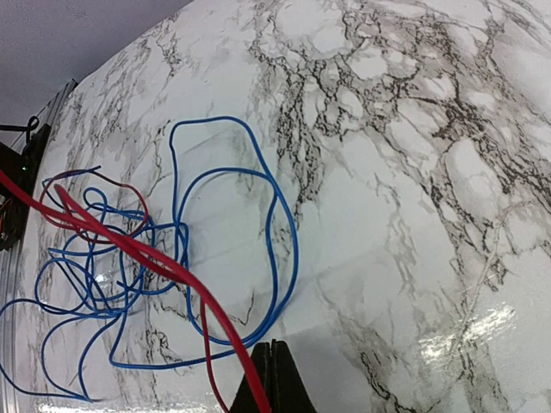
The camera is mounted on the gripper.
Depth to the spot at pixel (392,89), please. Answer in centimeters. Roughly 14.3 cm
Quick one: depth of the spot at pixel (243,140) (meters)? Roughly 0.168 m
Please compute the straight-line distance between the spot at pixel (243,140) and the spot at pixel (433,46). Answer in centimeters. Roughly 13.1 cm
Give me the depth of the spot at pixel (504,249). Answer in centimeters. Roughly 9.0 cm
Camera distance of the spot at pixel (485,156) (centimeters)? Roughly 10.8 cm
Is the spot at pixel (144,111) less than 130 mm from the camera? No
